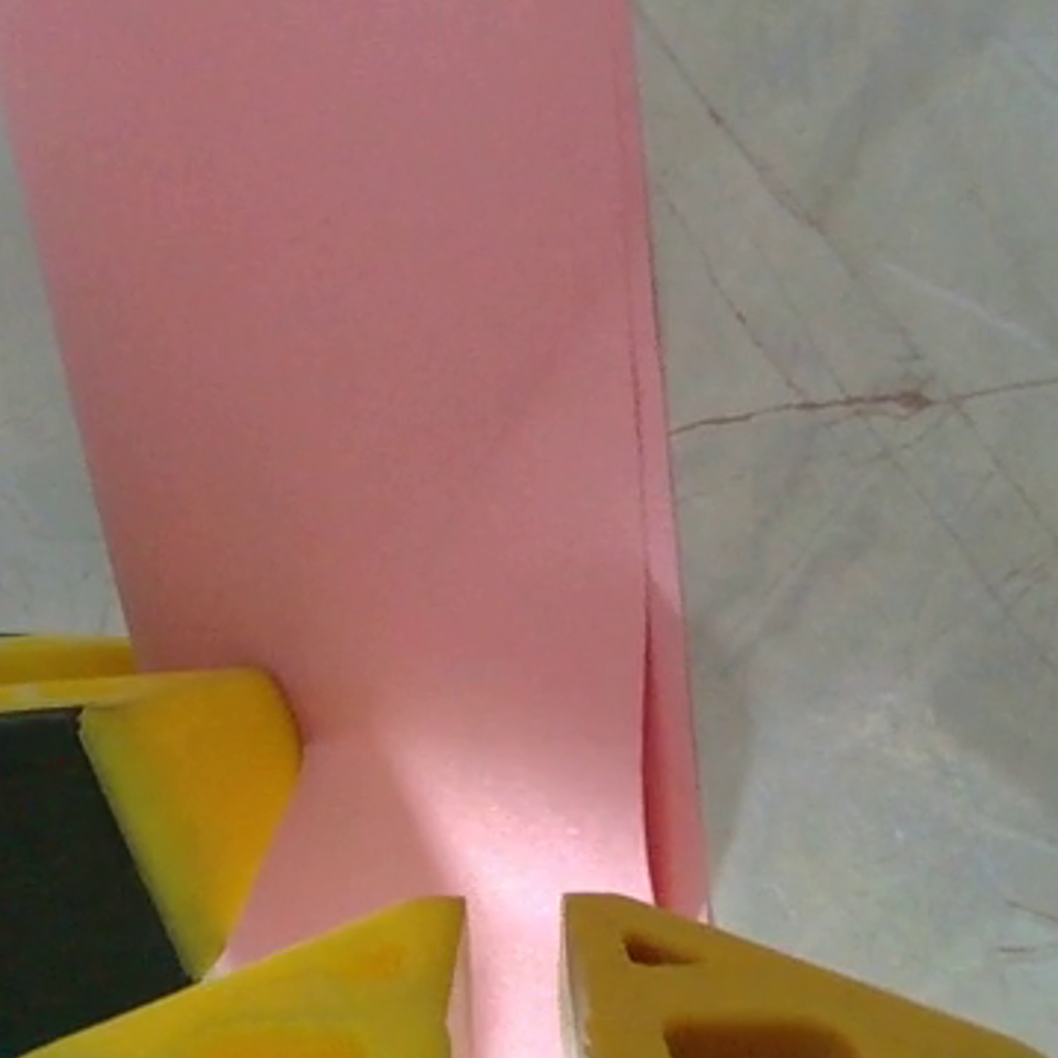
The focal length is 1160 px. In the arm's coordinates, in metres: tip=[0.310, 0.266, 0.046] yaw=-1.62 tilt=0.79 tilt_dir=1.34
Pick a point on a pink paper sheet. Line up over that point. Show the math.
Pink paper sheet: pixel (313, 48)
Spot straight below the gripper: (751, 791)
Error right in the picture ≈ -0.058 m
Error up in the picture ≈ 0.072 m
Picture right, in the arm's axes = (cos(yaw), sin(yaw)) = (cos(-1.62), sin(-1.62)) = (-0.049, -0.999)
Picture up, in the arm's axes = (-sin(yaw), cos(yaw)) = (0.999, -0.049)
Move = error right * picture right + error up * picture up = -0.058 * (-0.049, -0.999) + 0.072 * (0.999, -0.049) = (0.075, 0.054) m
Goal = tip + move = (0.310, 0.266) + (0.075, 0.054) = (0.385, 0.320) m
Distance to move = sqrt(0.075^2 + 0.054^2) = 0.092 m
Lined up before moving (within 0.02 m)? 0.092 >= 0.02, so no
